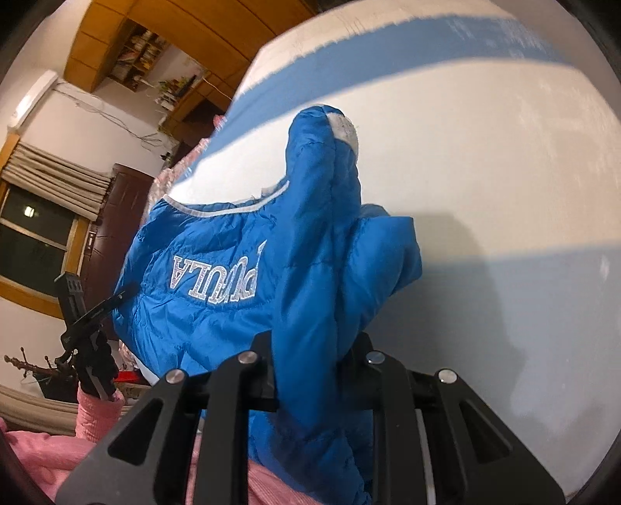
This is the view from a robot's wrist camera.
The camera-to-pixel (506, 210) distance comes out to 17.9 centimetres.
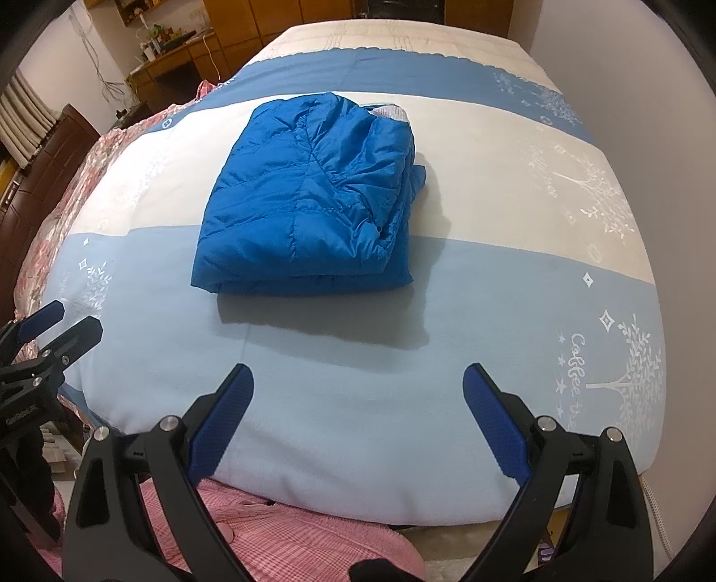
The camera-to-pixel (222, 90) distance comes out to 48.6 centimetres.
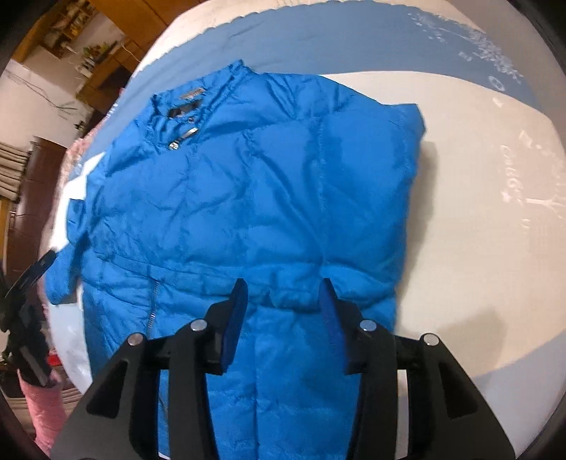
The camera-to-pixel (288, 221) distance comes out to 16.1 centimetres.
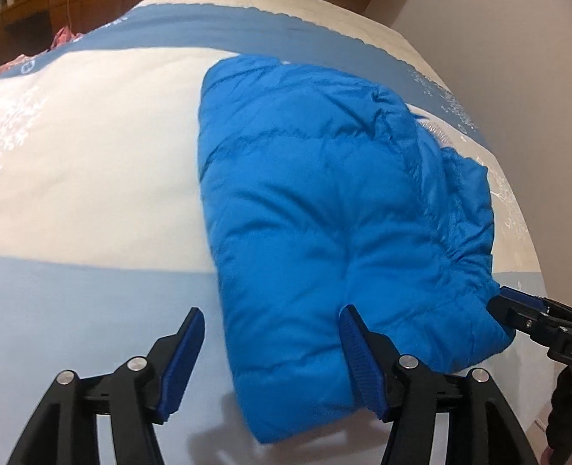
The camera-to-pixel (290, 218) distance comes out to 14.8 centimetres.
